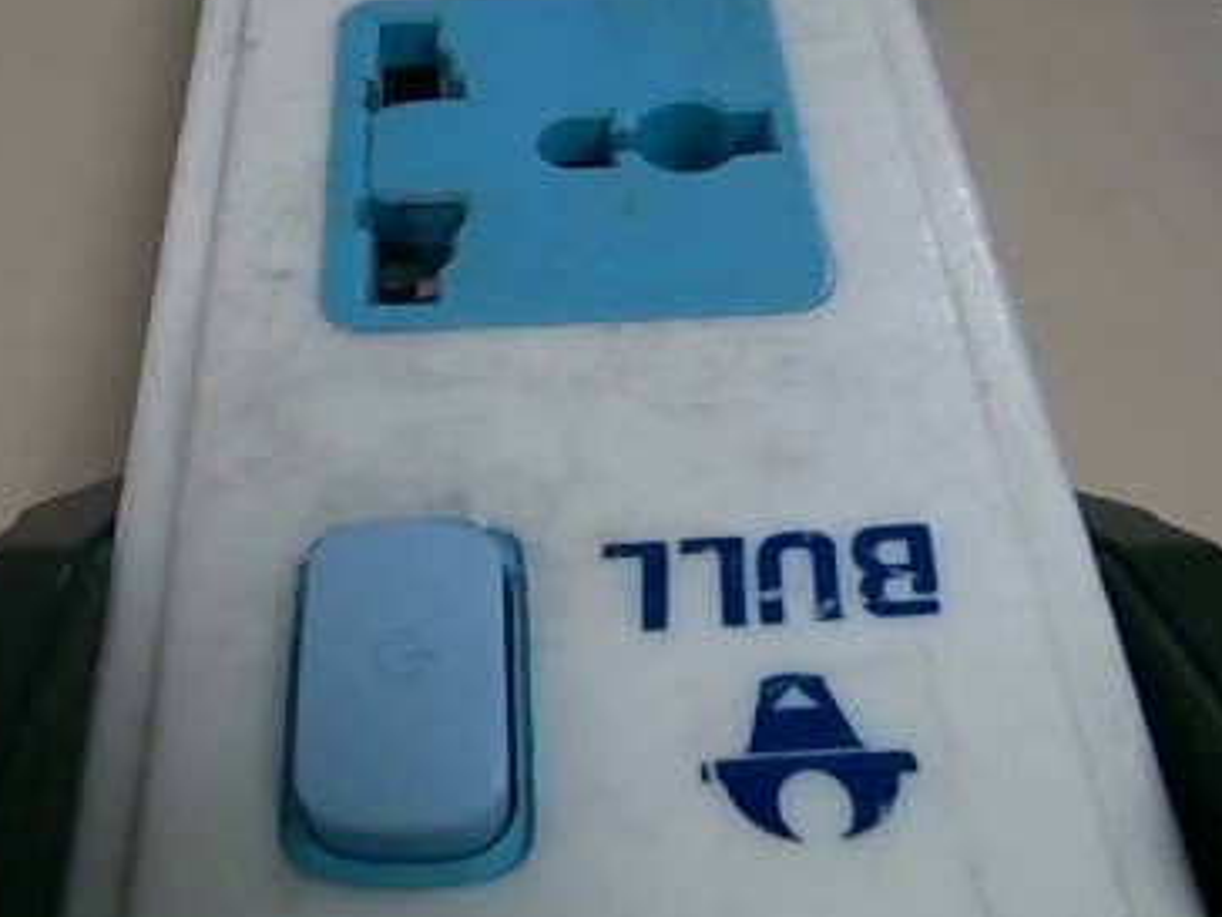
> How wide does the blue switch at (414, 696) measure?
Just about 12 millimeters.
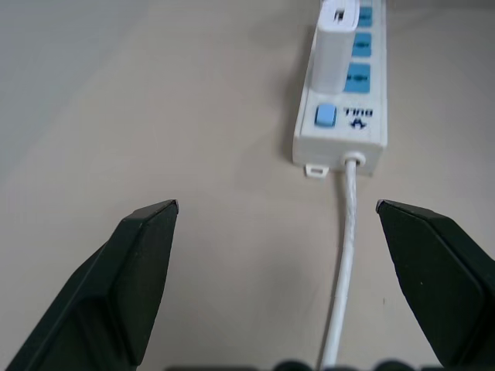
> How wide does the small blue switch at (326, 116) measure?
Just about 13 millimeters.
